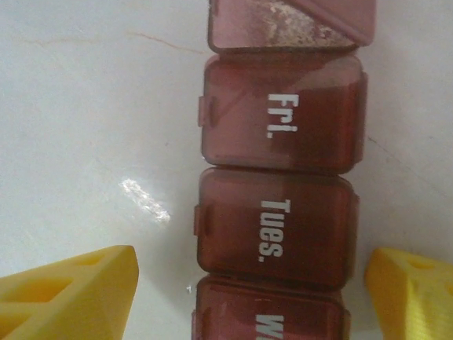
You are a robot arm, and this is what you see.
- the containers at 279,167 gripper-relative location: 0.2 inches to the right, then 1.3 inches up, then 0.0 inches back
